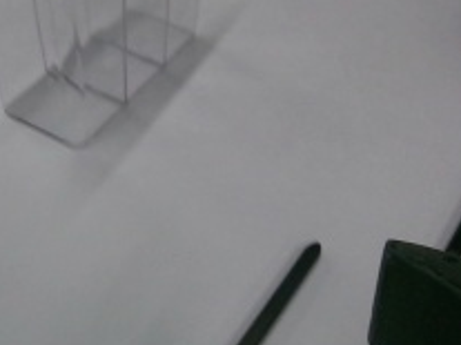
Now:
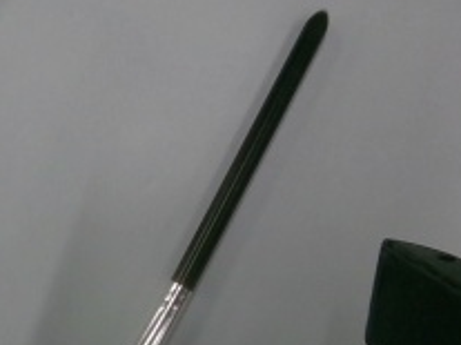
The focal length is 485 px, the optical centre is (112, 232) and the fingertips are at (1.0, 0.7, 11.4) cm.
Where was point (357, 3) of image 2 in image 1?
[344, 241]
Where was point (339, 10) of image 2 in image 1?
[330, 243]
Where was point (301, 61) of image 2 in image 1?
[299, 274]
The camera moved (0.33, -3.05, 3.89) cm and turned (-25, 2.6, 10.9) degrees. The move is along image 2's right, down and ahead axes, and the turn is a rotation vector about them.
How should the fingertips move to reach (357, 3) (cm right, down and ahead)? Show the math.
Same point in image 1: (344, 241)
Lens distortion: small
With the camera's turn undone = (344, 241) rotated by (25, -2.6, -10.9) degrees = (318, -28)
Disparity in x = 318 − 357 = -39 px
Pixels from centre = 318 − 112 = 206 px
Depth = (focal length × move right − pixels from centre × move ahead) ÷ disparity = (485 × 0.33 − 206 × 3.89) ÷ (-39) = (160.05 − 801.34) ÷ (-39) = -641.29 ÷ (-39) = 16.4 cm
Right of the camera = (x − centre x) × depth ÷ focal length = (357 − 112) × 16.4 ÷ 485 = 8.3 cm
Down from the camera = (y − centre y) × depth ÷ focal length = (3 − 232) × 16.4 ÷ 485 = -7.7 cm
From the fingertips = (right, down, depth) − fingertips = (8.3, -7.7, 16.4) − (1.0, 0.7, 11.4) = (7.3, -8.4, 5.0) cm
If I closed now, would that point be between the fingertips? no
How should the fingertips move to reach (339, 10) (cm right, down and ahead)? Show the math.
Same point in image 1: (330, 243)
Lens distortion: small
With the camera's turn undone = (330, 243) rotated by (25, -2.6, -10.9) degrees = (303, -23)
Disparity in x = 303 − 339 = -36 px
Pixels from centre = 303 − 112 = 191 px
Depth = (focal length × move right − pixels from centre × move ahead) ÷ disparity = (485 × 0.33 − 191 × 3.89) ÷ (-36) = (160.05 − 742.99) ÷ (-36) = -582.94 ÷ (-36) = 16.2 cm
Right of the camera = (x − centre x) × depth ÷ focal length = (339 − 112) × 16.2 ÷ 485 = 7.6 cm
Down from the camera = (y − centre y) × depth ÷ focal length = (10 − 232) × 16.2 ÷ 485 = -7.4 cm
From the fingertips = (right, down, depth) − fingertips = (7.6, -7.4, 16.2) − (1.0, 0.7, 11.4) = (6.6, -8.1, 4.8) cm
If I closed now, would that point be between the fingertips? no
